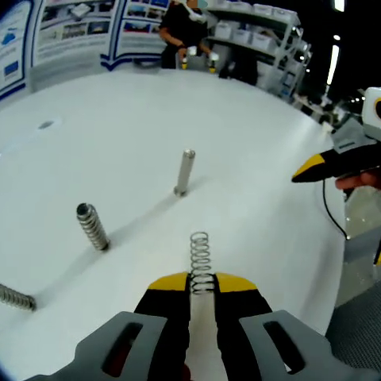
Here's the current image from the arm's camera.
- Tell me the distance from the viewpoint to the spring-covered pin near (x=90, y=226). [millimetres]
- 105 mm
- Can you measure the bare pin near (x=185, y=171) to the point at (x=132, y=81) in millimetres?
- 607 mm
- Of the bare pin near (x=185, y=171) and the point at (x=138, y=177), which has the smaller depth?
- the bare pin near (x=185, y=171)
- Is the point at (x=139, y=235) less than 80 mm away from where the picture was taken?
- no
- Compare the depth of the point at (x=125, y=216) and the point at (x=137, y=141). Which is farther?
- the point at (x=137, y=141)
